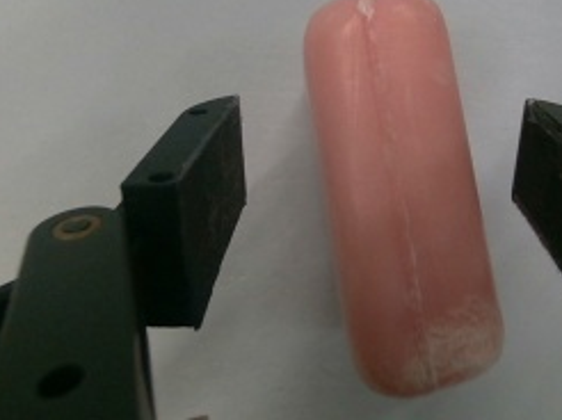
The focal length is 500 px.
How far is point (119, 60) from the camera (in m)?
0.145
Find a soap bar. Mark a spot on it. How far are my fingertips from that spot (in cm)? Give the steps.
Where the fingertips would meet: at (371, 124), depth ≈ 10.8 cm
Soap bar: at (421, 311), depth ≈ 8.9 cm
Forward = object depth - fingertip depth = 8.9 - 10.8 = -1.9 cm
Right of the fingertips ≈ 0.8 cm
Down from the fingertips ≈ 3.4 cm
Straight-line distance = sqrt(forward^2 + right^2 + down^2) = sqrt((-1.9)^2 + 0.8^2 + 3.4^2) = 4.0 cm
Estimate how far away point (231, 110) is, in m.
0.101
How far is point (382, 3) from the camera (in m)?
0.097
